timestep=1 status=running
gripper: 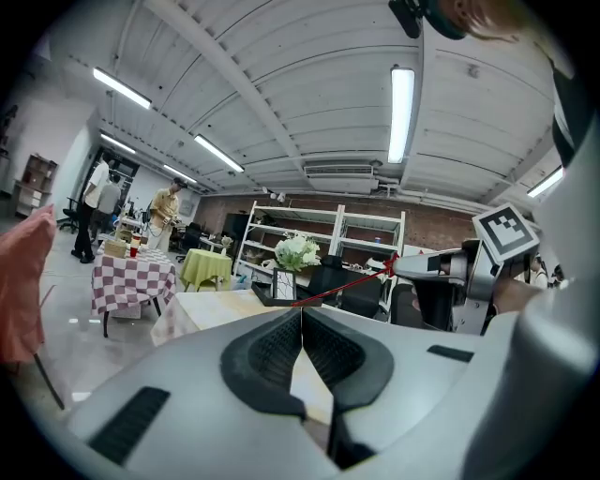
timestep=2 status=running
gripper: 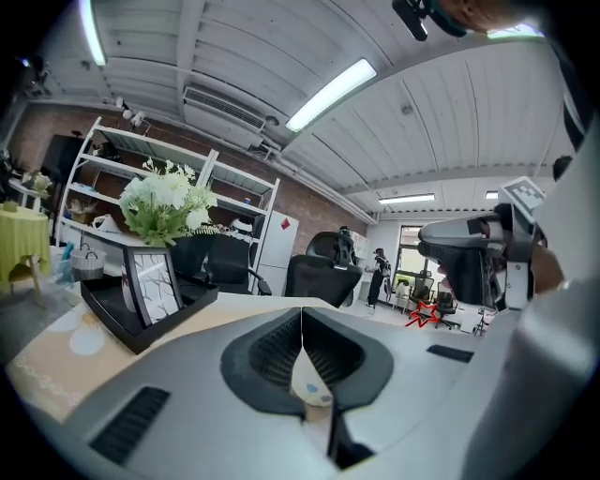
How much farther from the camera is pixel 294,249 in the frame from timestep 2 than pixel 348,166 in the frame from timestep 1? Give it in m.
0.86 metres.

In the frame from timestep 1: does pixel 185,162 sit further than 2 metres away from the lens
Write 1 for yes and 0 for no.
1

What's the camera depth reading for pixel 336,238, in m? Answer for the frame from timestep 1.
2.17 metres.

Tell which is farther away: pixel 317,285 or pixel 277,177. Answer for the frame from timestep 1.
Pixel 277,177.

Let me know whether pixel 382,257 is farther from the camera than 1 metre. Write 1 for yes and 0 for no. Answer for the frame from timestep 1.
1

